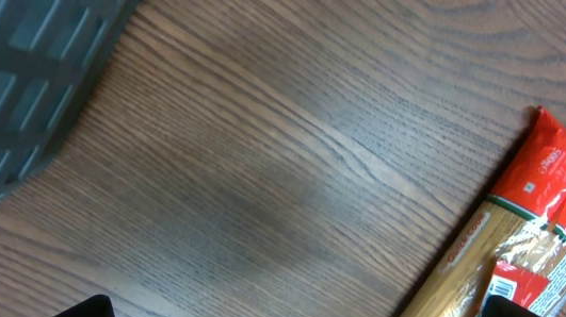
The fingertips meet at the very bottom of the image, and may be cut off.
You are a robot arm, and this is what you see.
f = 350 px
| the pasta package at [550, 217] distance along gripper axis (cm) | 11.1 |
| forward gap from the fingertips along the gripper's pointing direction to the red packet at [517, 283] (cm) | 9.1 |
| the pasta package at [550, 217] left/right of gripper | right |
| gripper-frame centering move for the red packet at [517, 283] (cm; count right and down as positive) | [13.6, 6.8] |
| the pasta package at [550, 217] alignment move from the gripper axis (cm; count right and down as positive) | [15.8, 3.4] |
